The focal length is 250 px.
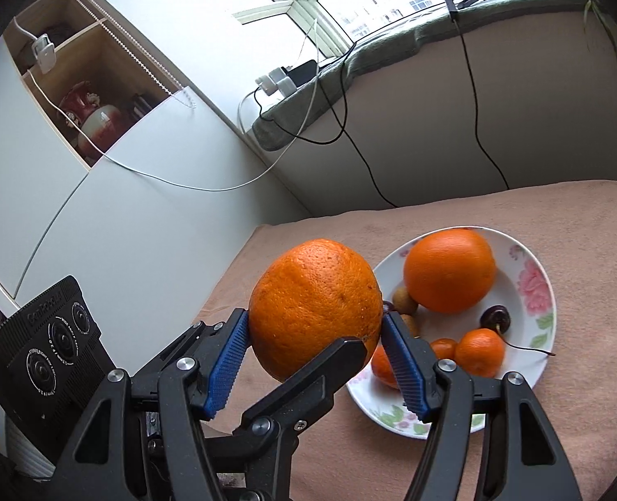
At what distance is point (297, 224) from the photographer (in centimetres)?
48.2

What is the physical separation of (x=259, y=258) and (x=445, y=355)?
401 millimetres

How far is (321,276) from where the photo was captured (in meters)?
0.10

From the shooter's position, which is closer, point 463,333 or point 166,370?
point 166,370

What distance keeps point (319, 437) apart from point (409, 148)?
16.64 inches

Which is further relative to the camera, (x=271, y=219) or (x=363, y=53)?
(x=271, y=219)

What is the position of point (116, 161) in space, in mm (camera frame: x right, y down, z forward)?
(-388, -179, 378)

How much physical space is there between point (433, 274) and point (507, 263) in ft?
0.23

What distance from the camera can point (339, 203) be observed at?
597 millimetres

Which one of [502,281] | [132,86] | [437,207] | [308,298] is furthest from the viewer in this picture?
[132,86]

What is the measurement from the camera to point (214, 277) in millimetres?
530

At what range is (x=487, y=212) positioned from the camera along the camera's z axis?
220 millimetres

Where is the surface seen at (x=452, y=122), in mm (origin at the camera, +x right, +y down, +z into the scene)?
(212, -190, 296)

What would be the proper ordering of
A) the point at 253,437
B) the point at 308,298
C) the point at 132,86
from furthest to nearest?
the point at 132,86, the point at 308,298, the point at 253,437

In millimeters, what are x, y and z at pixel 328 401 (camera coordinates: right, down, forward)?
(7, 53, 77)

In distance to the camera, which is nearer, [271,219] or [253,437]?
[253,437]

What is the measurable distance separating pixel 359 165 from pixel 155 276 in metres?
0.46

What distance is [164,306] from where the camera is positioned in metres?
0.45

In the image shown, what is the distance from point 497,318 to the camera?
0.453 ft

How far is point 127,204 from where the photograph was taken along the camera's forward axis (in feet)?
1.32

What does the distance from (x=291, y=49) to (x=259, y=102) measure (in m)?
0.48

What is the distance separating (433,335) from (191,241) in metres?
0.48

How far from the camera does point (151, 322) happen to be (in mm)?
428
